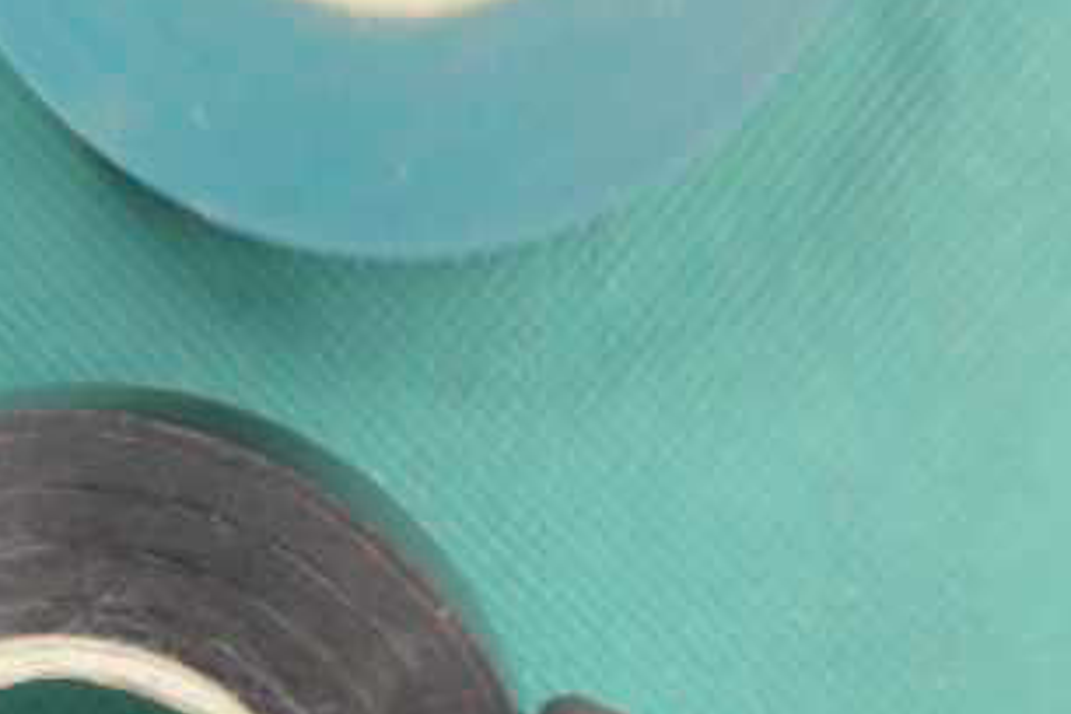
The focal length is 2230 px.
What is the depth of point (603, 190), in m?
0.162
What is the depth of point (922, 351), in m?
0.182
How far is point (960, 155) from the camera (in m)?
0.179
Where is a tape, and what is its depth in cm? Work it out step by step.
Location: (323, 96)
Opposite edges: (5, 54), (799, 54)
Size in pixels = 799 - 5 = 794 px
Actual size ~ 5.7 cm
Distance from the camera = focal length * actual size / size in pixels = 2230 * 5.7 / 794 = 16.0 cm
